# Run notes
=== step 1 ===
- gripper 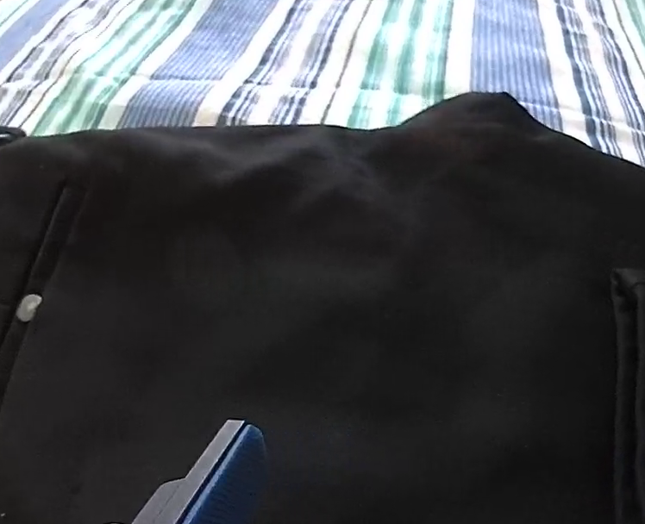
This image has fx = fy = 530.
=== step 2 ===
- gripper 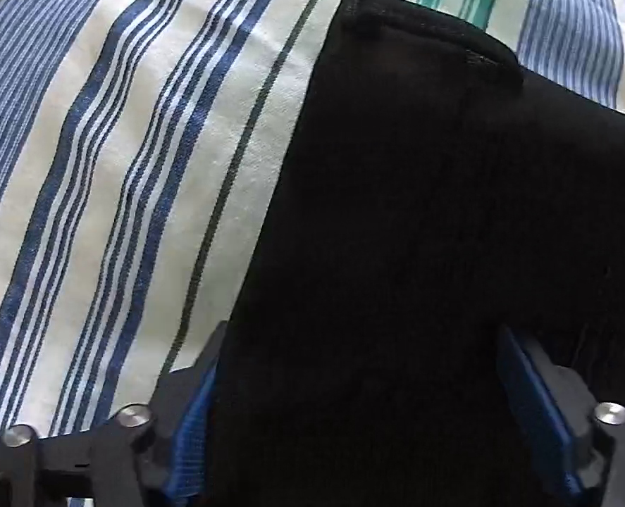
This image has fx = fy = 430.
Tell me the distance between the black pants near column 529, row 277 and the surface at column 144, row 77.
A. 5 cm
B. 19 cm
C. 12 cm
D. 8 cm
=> C.
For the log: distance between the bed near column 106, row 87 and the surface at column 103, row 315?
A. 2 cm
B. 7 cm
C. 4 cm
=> B.
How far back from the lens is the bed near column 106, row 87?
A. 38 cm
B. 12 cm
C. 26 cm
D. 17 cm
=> B.
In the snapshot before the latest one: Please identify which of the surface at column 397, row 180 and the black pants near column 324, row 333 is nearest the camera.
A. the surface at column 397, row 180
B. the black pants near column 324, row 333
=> B.
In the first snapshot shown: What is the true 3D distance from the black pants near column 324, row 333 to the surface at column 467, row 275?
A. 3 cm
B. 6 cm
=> B.
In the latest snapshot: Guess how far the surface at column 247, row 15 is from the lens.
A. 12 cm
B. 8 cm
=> A.
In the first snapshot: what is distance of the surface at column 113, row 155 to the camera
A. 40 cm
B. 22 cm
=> B.
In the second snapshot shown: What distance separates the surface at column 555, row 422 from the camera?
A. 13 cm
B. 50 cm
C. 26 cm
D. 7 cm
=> D.
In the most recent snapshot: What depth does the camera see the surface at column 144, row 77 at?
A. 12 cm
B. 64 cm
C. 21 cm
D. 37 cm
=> A.
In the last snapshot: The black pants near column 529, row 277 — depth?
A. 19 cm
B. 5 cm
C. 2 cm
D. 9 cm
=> D.
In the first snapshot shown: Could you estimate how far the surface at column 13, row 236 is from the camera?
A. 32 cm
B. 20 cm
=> B.
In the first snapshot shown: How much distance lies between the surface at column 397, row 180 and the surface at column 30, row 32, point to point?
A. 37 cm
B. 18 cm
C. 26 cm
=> A.
